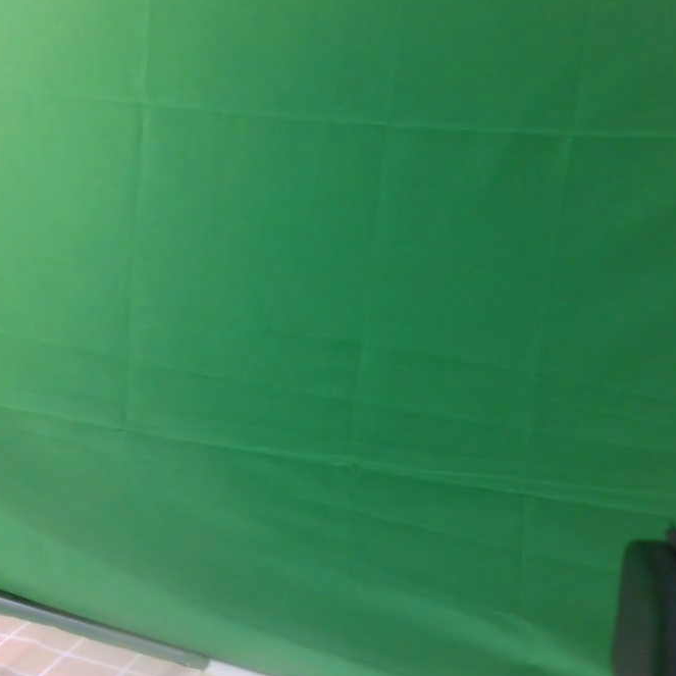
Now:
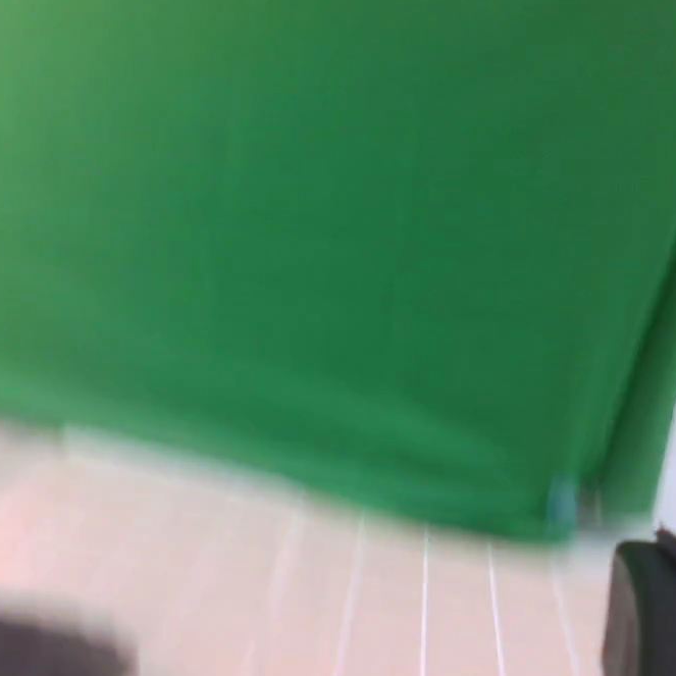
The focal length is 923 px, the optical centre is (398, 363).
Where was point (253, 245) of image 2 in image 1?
[388, 472]
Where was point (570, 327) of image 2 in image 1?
out of view
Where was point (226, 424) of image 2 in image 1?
[366, 647]
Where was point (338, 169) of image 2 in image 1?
[467, 399]
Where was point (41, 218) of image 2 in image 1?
[194, 452]
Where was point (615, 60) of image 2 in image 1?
out of view
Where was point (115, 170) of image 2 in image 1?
[261, 407]
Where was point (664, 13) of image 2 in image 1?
out of view
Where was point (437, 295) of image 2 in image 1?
[572, 517]
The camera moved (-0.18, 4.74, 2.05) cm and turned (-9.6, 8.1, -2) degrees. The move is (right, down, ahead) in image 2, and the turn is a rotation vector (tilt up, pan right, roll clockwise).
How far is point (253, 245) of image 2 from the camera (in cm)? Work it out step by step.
Same point in image 1: (388, 472)
Lens distortion: small
Corrected for the turn = (388, 472) rotated by (9.6, -8.1, 2) degrees = (255, 314)
Disparity in y = 314 − 245 = 69 px
Pixels from centre = 314 − 363 = -49 px
Depth = (focal length × move down − pixels from centre × move ahead) / disparity = (923 × 4.74 − (-49) × 2.05) / 69 = (4375.02 − (-100.45)) / 69 = 4475.47 / 69 = 64.9 cm
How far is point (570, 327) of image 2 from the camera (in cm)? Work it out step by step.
Same point in image 1: out of view, so can't triangulate
Estimated depth ≈ 64.0 cm
